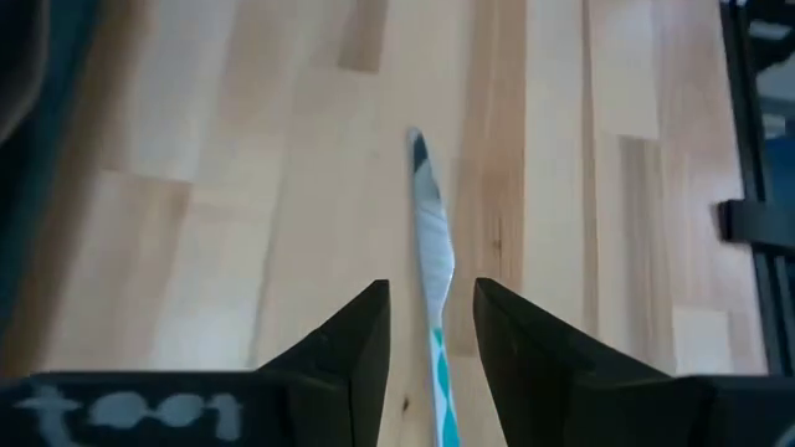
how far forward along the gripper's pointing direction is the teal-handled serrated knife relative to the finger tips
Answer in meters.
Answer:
0.090 metres
